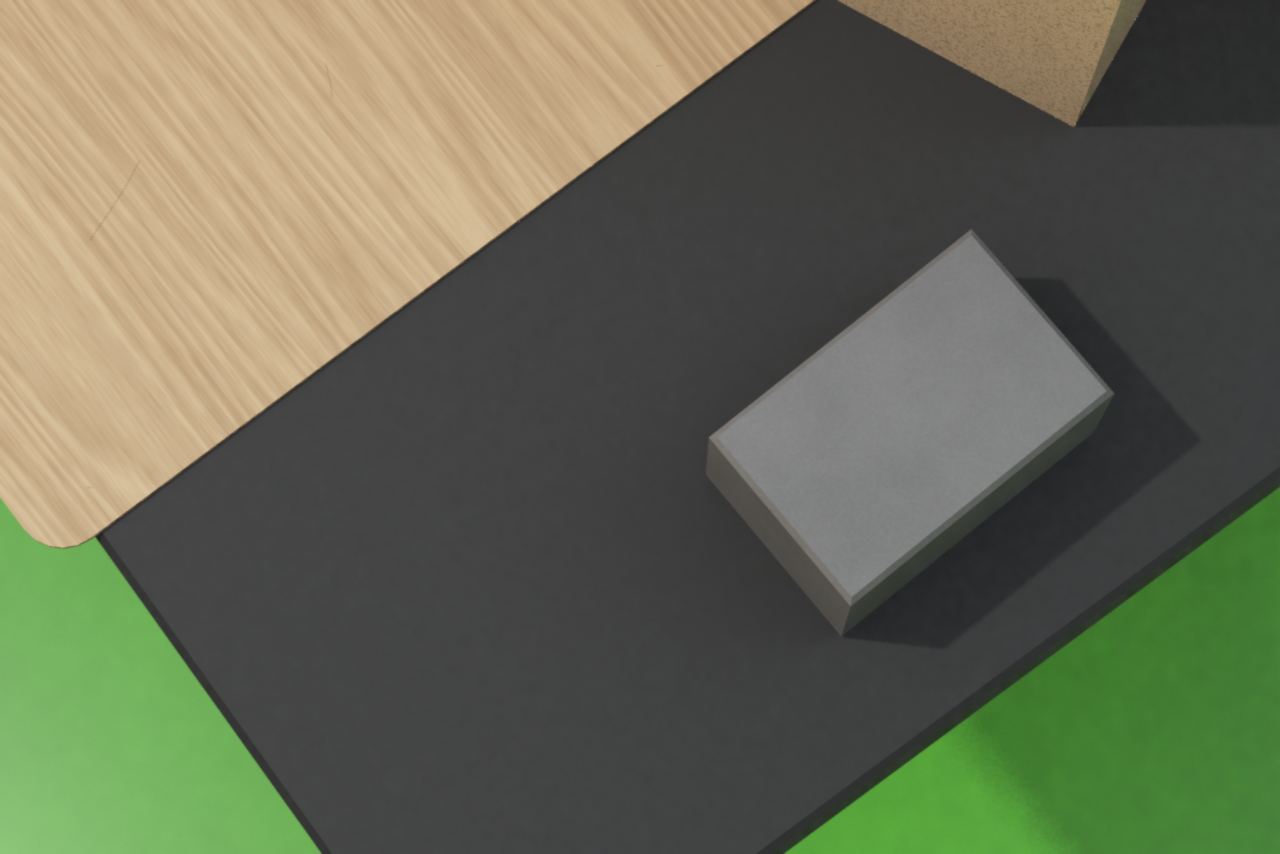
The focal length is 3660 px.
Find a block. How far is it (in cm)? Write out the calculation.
Pixel: (906, 431)
Edges: (765, 544), (1047, 316)
Span in pixels = sqrt((1047 - 765)^2 + (544 - 316)^2) = 363 px
True span ≈ 8.4 cm
Depth = focal length * true span / span in pixels = 3660 * 8.4 / 363 = 84.7 cm
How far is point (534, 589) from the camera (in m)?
0.866
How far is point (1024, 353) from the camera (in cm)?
83.7
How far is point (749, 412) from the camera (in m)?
0.834
